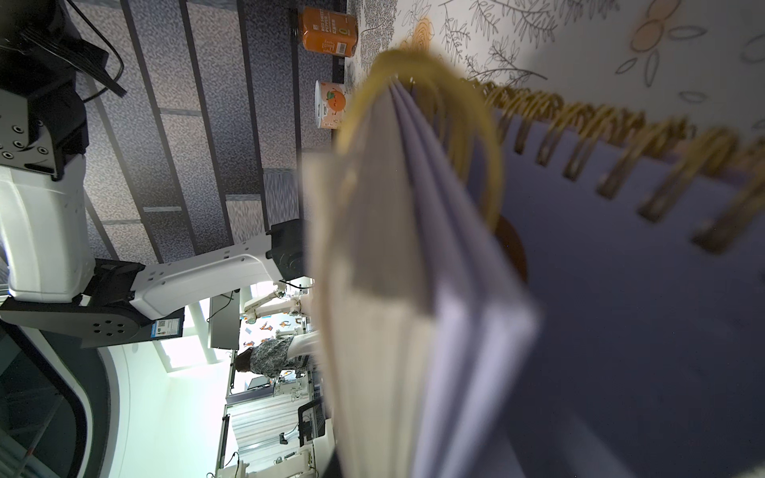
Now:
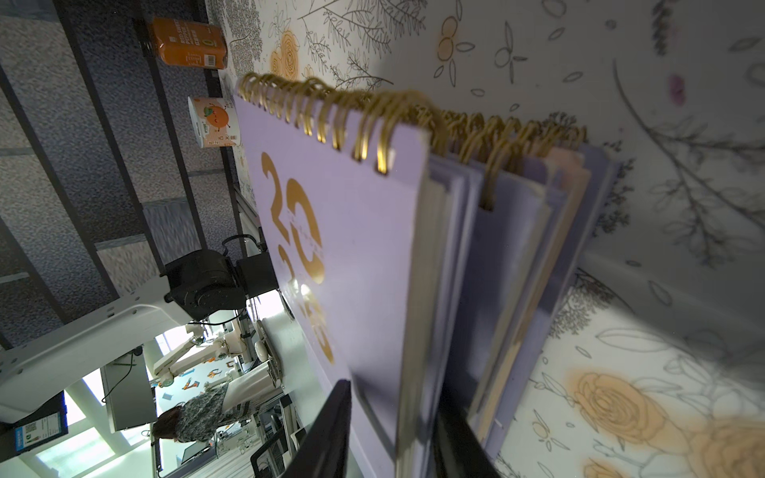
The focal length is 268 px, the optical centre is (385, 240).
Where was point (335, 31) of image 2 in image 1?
[482, 17]
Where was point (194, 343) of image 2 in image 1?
[276, 295]
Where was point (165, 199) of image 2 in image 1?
[280, 168]
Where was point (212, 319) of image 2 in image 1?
[295, 282]
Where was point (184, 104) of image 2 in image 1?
[311, 87]
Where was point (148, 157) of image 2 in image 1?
[275, 130]
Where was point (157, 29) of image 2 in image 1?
[305, 18]
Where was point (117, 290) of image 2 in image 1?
[233, 236]
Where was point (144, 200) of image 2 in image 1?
[266, 167]
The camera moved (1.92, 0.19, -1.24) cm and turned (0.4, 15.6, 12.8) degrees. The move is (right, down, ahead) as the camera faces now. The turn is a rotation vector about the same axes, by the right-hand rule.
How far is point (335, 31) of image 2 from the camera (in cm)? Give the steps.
Same point in image 1: (482, 17)
Lens distortion: small, but non-square pixels can throw off triangulation
Estimated depth ~ 19.3 cm
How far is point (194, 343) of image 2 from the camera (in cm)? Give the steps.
Same point in image 1: (276, 295)
Lens distortion: small
Corrected for the turn = (276, 295) rotated by (-0.4, -15.6, -12.8) degrees = (197, 342)
Shift in x = 197 - 194 = 3 px, too small to triangulate
Estimated depth ~ 115.1 cm
